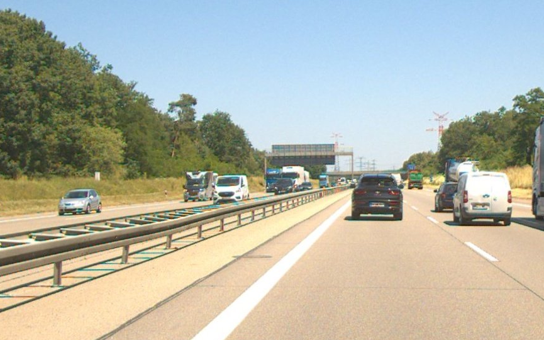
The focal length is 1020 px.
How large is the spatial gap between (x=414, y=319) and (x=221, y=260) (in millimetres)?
8801

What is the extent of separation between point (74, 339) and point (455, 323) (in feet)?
12.9

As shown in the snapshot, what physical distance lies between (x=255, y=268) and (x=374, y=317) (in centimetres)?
656

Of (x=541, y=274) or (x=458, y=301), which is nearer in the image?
(x=458, y=301)

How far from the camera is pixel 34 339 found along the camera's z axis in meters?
10.2

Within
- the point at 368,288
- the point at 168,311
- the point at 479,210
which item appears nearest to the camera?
the point at 168,311

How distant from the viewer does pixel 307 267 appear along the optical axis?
1800 centimetres

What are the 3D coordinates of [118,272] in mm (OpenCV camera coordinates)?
(-2539, 1636, 17383)

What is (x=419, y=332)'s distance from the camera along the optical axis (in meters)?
10.3

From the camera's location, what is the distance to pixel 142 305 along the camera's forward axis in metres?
12.8

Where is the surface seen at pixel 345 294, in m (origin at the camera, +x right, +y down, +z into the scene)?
(0.99, 1.60, 13.65)

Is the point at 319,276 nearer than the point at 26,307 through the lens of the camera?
No

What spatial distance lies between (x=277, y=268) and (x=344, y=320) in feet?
21.9

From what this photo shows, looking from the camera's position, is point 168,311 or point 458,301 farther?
point 458,301

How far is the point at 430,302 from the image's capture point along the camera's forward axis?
503 inches

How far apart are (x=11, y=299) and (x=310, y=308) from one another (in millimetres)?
4045

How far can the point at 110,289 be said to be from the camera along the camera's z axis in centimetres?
1483

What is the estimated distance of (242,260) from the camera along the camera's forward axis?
1955 cm

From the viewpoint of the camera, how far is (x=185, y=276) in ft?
54.2

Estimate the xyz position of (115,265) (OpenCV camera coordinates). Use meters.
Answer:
(-2.83, 1.66, 19.01)

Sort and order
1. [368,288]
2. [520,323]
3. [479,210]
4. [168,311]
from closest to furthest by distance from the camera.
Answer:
[520,323], [168,311], [368,288], [479,210]

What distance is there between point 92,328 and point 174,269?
6.94m

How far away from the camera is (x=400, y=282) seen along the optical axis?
1532cm
